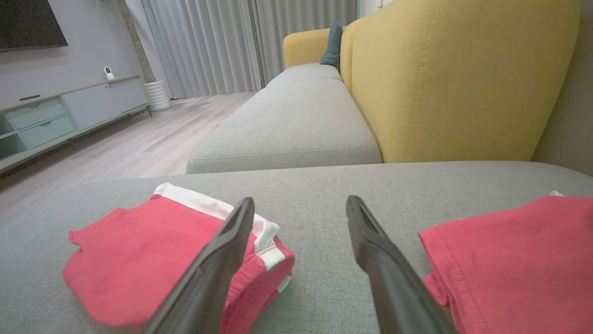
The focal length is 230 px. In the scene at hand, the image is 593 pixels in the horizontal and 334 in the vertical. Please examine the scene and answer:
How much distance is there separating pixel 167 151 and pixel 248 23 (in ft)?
8.249

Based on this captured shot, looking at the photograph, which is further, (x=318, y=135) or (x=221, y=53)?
(x=221, y=53)

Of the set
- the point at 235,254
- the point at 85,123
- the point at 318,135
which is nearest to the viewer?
the point at 235,254

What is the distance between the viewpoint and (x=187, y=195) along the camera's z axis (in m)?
0.324

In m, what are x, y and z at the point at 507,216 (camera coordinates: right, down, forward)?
(0.181, 0.027, 0.190)

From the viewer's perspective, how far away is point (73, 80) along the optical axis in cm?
222.3

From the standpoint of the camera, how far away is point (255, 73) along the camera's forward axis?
347.4 centimetres

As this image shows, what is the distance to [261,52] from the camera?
338.1 centimetres

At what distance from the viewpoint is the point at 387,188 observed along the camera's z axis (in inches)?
13.19

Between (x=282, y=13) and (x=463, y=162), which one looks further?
(x=282, y=13)

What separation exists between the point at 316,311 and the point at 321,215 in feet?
0.395

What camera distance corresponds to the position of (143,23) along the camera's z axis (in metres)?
3.134

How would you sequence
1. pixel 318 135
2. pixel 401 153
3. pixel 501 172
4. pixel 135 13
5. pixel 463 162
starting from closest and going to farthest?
pixel 501 172
pixel 463 162
pixel 401 153
pixel 318 135
pixel 135 13

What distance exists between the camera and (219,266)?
0.073m

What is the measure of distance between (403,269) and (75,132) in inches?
109.57

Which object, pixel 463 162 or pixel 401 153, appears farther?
pixel 401 153

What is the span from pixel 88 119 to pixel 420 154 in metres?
2.763

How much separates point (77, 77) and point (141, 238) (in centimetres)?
312.4

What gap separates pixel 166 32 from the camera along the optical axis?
332.5 cm

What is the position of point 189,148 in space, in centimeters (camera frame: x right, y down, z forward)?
(-81.0, -28.0, 171.8)

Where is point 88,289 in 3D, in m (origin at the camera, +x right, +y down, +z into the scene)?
(-0.189, 0.094, 0.198)

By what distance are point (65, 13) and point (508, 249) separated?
3.627m

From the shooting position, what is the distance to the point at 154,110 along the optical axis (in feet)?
10.260
